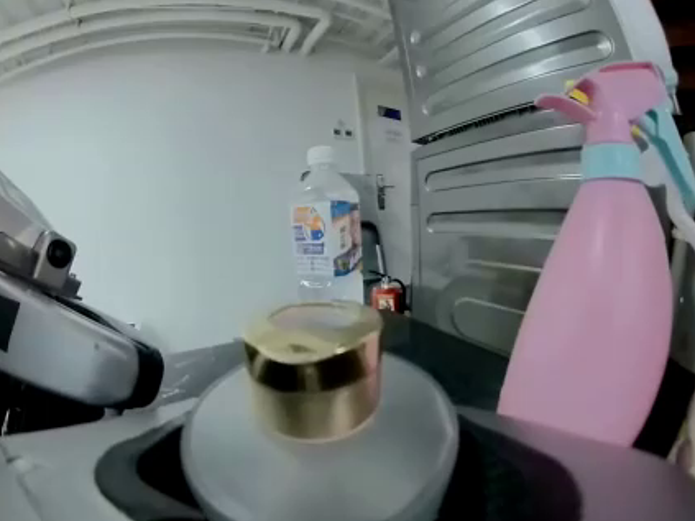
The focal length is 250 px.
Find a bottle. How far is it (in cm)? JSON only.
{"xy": [326, 211], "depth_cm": 23.0}
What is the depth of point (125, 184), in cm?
133.6
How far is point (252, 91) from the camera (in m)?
1.599
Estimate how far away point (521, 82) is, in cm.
28.5
